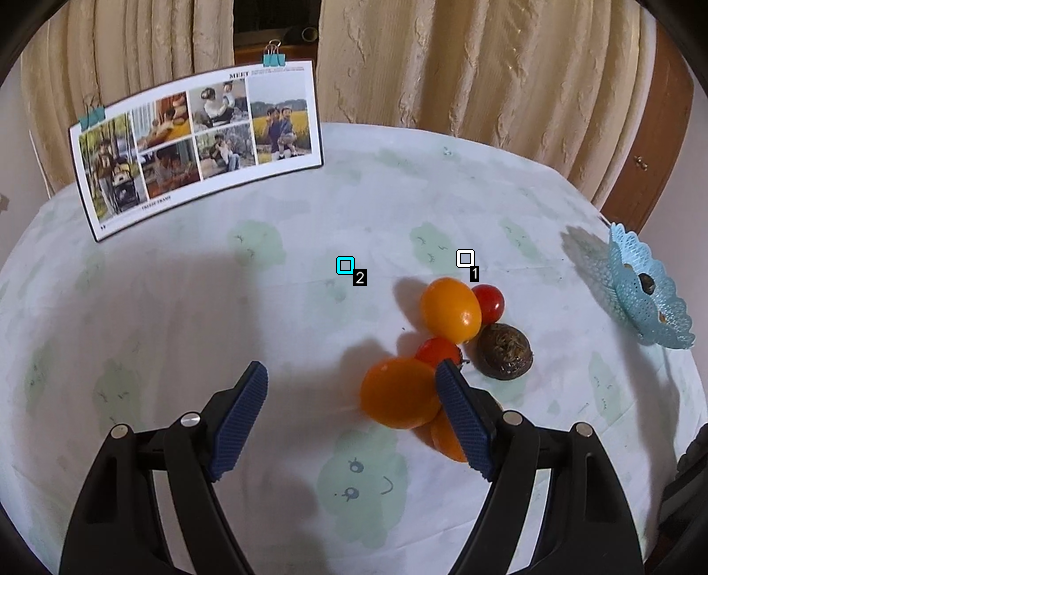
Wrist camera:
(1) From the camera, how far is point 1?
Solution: Roughly 8.9 inches.
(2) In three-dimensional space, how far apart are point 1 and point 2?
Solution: Roughly 4.3 inches.
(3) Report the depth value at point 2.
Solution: Roughly 8.1 inches.
